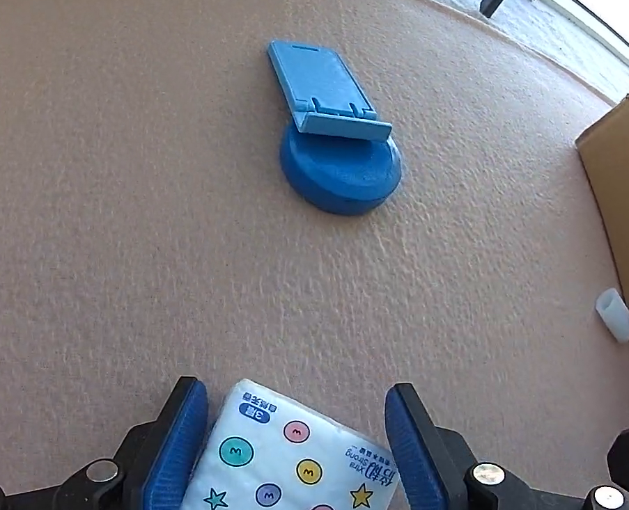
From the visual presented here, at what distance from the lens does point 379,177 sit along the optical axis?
6.48 inches

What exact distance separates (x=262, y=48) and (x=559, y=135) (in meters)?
0.22

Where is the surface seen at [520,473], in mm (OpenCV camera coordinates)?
(89, 91, 150)

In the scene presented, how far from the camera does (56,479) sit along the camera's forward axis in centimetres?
9.5

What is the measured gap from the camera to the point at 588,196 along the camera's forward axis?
0.835ft

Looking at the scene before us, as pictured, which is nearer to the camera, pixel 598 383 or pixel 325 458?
pixel 325 458

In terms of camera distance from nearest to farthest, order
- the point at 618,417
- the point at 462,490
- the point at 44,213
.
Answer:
the point at 462,490 < the point at 44,213 < the point at 618,417

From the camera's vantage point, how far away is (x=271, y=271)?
14.7 centimetres

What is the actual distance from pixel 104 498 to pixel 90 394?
54 mm

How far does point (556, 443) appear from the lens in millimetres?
162

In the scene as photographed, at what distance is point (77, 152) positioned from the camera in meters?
0.14

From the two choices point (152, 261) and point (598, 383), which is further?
point (598, 383)

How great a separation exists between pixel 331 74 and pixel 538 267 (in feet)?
0.46

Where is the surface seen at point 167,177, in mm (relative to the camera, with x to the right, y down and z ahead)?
(-53, -29, 148)

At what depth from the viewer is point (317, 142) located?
16.1 cm

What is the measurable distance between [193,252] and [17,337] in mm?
66

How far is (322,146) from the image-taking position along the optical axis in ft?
0.53

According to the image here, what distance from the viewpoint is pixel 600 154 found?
0.25 meters

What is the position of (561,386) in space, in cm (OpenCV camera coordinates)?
(12.1, 6.2, 17.7)

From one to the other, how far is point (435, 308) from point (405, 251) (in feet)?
0.09

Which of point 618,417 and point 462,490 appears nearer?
point 462,490

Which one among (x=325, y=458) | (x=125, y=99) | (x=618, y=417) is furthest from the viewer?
(x=618, y=417)

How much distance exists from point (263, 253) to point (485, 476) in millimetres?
103
